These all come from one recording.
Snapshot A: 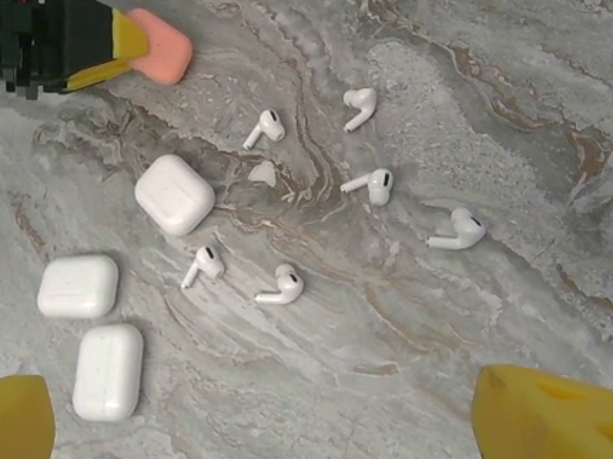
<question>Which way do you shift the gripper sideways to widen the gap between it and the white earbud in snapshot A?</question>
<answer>left</answer>
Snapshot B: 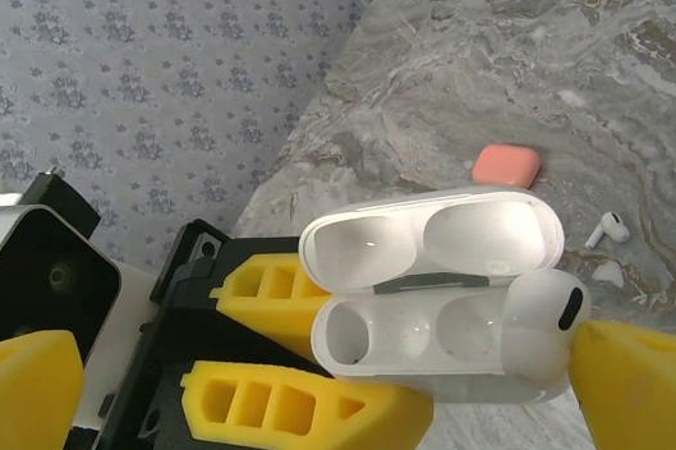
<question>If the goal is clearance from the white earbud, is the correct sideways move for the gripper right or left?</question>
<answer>left</answer>
